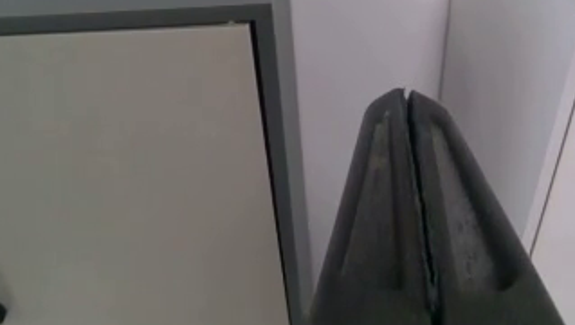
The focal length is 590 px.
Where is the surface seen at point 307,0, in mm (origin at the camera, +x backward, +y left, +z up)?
(-580, -19, 159)

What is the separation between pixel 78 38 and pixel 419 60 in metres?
0.410

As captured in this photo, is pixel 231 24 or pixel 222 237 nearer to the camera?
pixel 231 24

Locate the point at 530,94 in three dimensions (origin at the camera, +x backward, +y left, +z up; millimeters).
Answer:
(-367, -157, 44)

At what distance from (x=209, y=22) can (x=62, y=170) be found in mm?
132

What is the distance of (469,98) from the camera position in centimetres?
52.6

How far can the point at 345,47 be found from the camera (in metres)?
0.615

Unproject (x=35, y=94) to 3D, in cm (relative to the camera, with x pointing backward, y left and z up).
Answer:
(-31.8, 12.8, 3.5)

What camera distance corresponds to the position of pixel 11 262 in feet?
1.361

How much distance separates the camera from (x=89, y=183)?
0.361 metres

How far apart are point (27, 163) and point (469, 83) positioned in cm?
36.0

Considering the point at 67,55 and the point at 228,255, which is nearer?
the point at 67,55

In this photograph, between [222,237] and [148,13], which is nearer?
[148,13]

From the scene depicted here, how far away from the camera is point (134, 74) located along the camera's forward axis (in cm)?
30.7

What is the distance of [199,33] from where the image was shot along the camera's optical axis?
0.947ft

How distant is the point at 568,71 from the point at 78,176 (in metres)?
0.283

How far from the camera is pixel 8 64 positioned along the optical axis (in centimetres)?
30.7

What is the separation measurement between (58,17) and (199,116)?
0.082m

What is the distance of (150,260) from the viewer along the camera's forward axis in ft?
1.344

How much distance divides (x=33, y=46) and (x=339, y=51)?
1.213 ft

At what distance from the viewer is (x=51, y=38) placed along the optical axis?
0.296m
